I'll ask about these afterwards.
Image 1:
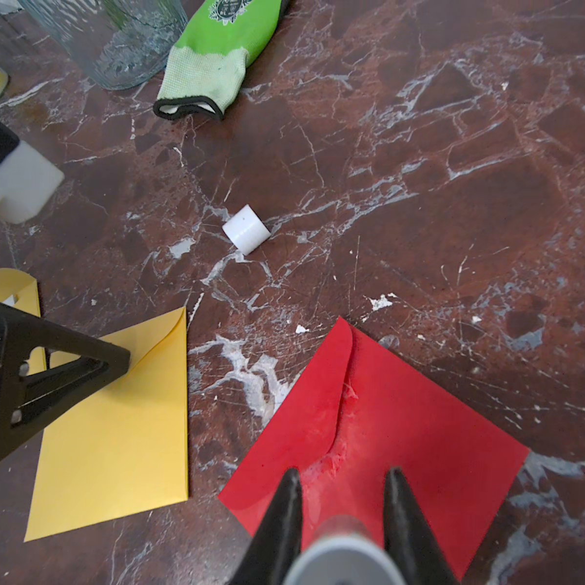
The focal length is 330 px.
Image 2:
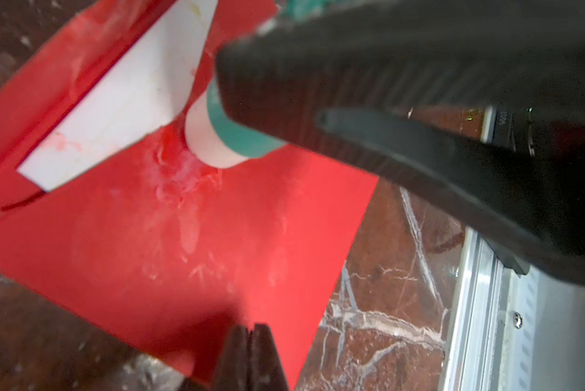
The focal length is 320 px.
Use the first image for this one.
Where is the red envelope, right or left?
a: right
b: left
a
